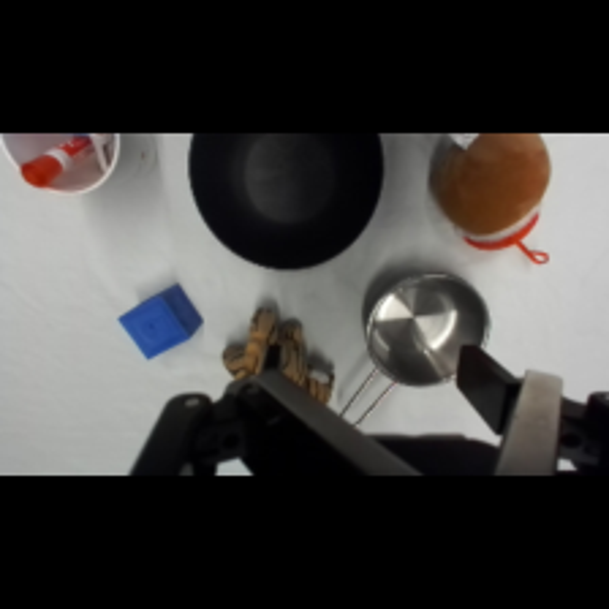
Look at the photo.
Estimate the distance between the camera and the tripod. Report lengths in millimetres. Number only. tripod not visible
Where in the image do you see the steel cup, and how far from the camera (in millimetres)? x=425, y=327, 406 millimetres
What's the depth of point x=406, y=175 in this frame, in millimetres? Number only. 359
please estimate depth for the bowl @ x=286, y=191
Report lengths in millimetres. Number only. 358
